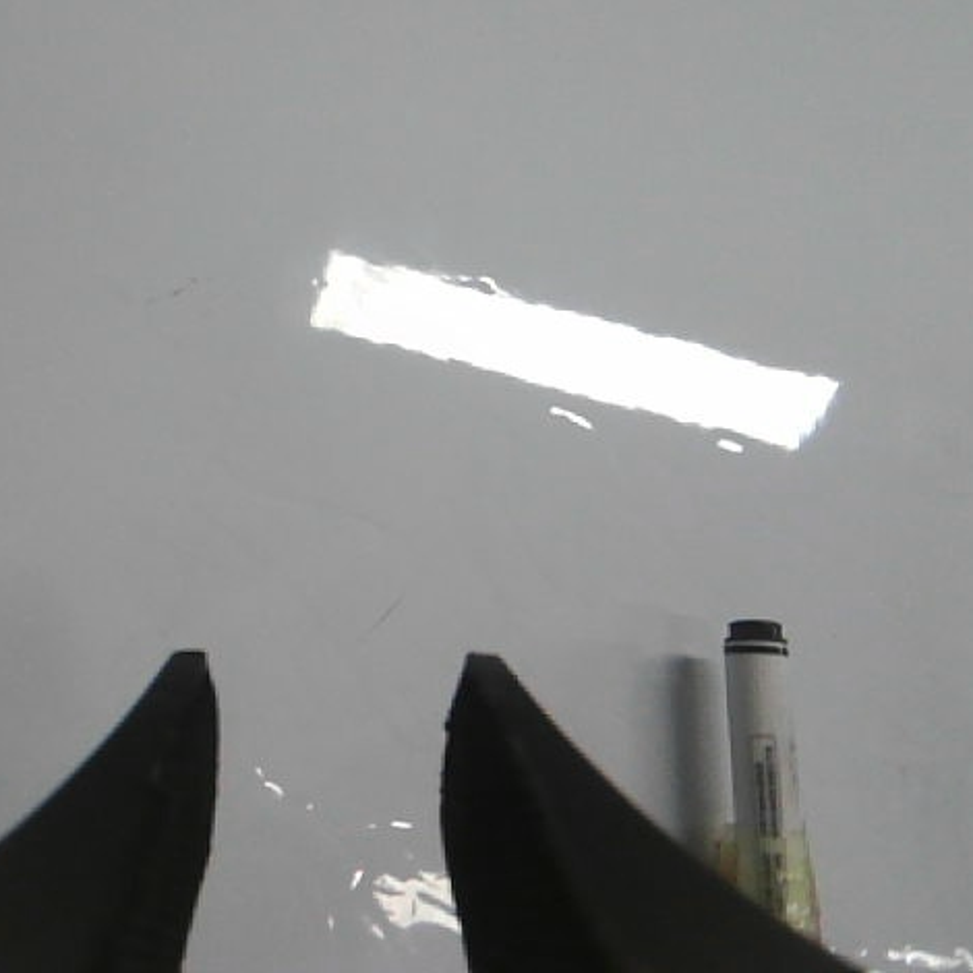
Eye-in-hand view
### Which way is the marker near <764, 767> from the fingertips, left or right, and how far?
Close to 10.4 cm right.

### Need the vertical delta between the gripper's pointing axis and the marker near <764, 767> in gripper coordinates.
Offset is 9.0 cm down.

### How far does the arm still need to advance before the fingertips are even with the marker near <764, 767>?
Approx. 10.6 cm.

